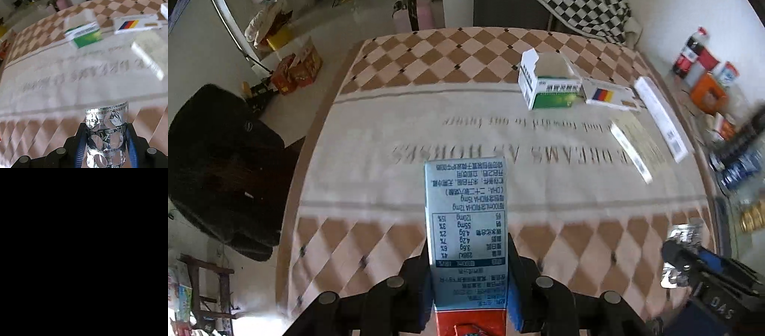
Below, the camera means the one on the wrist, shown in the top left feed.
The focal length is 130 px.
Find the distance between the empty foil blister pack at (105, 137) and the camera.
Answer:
~3.8 inches
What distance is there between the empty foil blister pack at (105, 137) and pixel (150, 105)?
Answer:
~6.9 inches
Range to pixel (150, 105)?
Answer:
~9.0 inches
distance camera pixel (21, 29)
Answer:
~95.8 inches
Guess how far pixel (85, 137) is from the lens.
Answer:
~4.0 inches
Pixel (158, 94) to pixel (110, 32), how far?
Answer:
~9.0 inches
